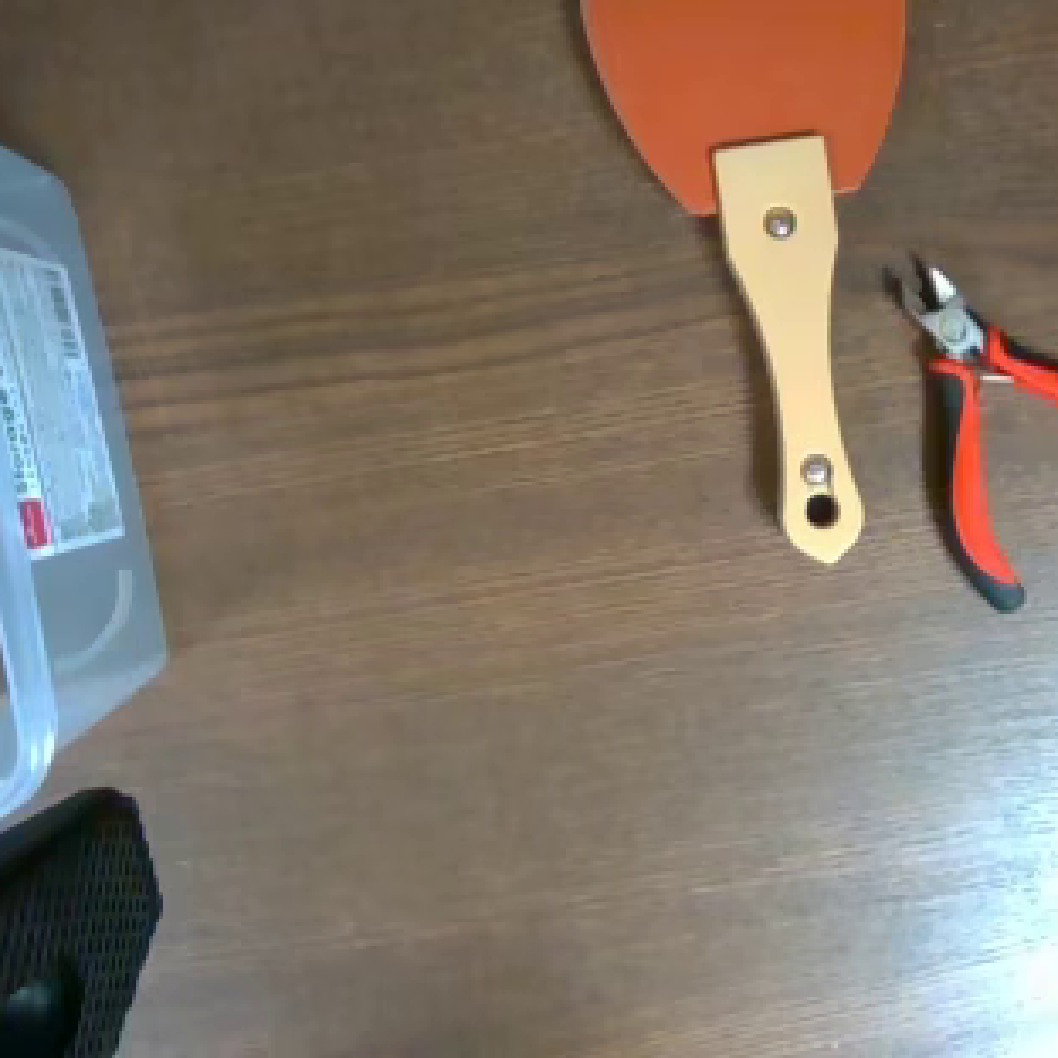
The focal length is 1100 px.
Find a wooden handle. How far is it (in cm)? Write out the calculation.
Pixel: (768, 178)
Edge pixels: (769, 143), (816, 561)
Apparent size = sqrt((816 - 769)^2 + (561 - 143)^2) = 421 px
True size ≈ 12.8 cm
Distance = focal length * true size / apparent size = 1100 * 12.8 / 421 = 33.4 cm
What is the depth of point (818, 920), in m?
0.360
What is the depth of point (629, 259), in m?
0.350
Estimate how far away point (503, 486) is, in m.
0.352
